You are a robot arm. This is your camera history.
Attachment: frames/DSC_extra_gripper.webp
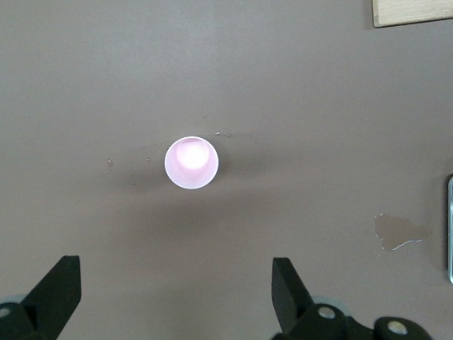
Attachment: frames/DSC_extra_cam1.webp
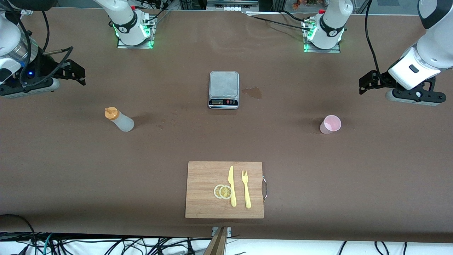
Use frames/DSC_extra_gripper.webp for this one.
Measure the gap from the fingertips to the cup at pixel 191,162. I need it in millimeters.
379 mm

